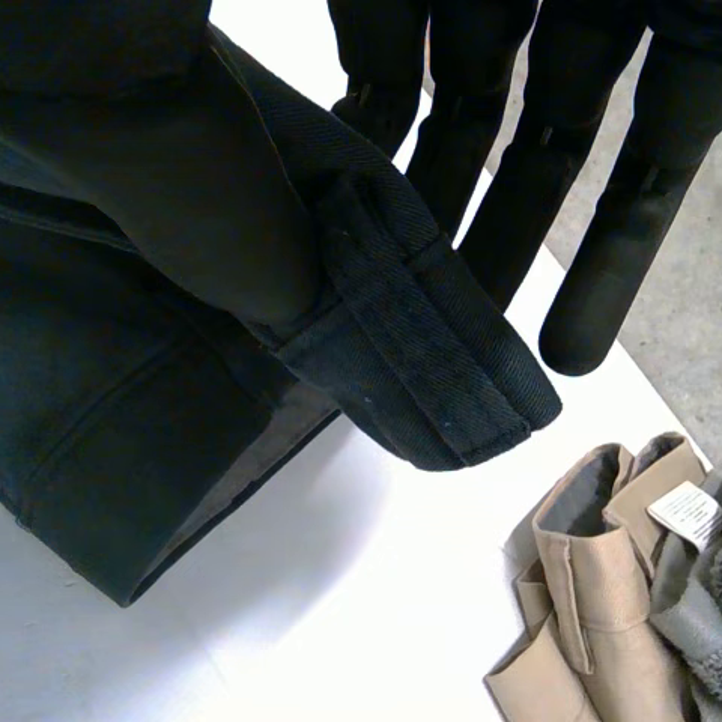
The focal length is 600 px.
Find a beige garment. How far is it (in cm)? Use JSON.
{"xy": [632, 677], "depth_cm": 23.1}
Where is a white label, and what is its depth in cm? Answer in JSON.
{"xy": [686, 510], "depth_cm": 31.8}
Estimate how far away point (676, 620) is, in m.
0.231
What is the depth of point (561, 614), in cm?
25.4
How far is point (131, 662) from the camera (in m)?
0.166
